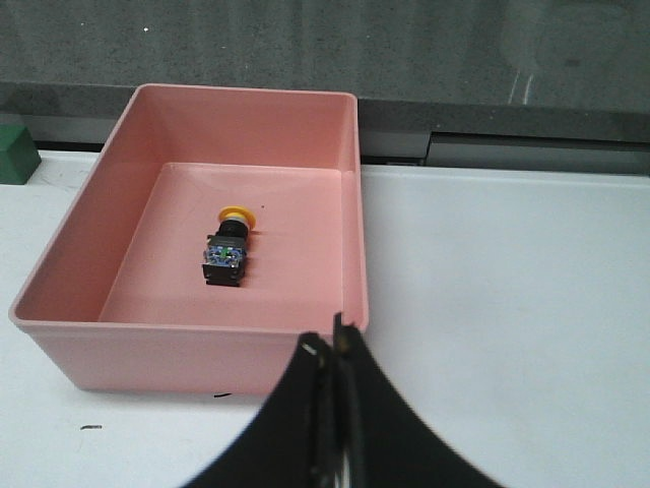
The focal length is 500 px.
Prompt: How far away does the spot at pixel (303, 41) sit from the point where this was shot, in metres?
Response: 0.665

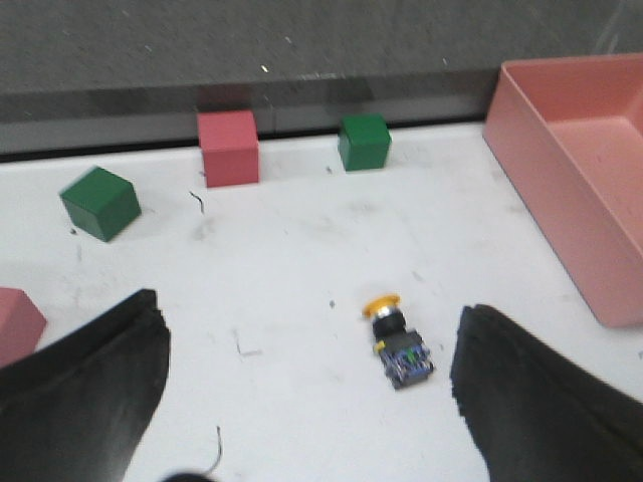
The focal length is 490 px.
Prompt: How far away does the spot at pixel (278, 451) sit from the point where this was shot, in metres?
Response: 0.381

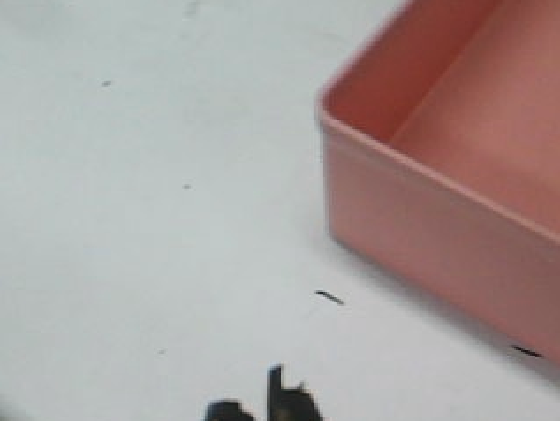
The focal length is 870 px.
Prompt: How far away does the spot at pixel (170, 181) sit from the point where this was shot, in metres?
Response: 0.474

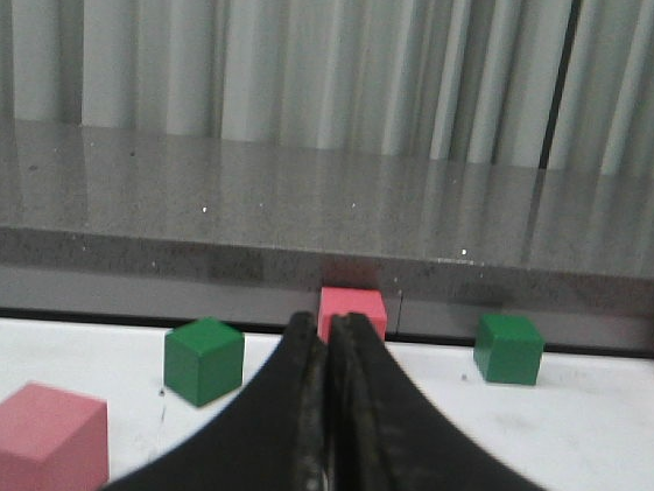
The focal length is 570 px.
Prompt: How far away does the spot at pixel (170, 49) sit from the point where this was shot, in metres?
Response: 1.102

